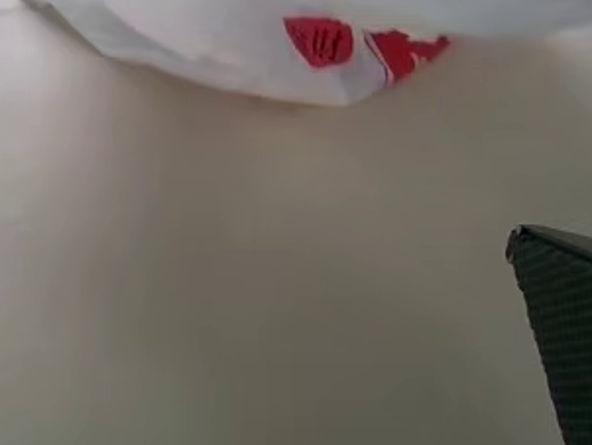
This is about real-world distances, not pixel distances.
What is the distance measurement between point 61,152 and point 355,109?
9.9 cm

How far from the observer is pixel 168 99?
0.234 meters

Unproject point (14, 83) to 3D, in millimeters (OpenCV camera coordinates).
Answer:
(-83, -41, 221)

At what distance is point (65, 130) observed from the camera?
211 millimetres

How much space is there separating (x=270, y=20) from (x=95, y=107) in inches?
2.37

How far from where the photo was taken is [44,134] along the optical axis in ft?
0.679

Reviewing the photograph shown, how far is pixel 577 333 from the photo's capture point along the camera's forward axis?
0.316 ft

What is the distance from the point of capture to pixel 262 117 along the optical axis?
0.240m

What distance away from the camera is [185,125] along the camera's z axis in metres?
0.227

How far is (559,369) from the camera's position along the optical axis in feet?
0.334

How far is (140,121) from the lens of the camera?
22.3 cm

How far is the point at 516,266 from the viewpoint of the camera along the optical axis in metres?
0.112

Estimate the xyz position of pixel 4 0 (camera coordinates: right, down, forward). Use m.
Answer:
(-0.099, -0.076, 0.253)

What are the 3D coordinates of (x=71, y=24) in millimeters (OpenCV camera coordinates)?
(-75, -66, 251)
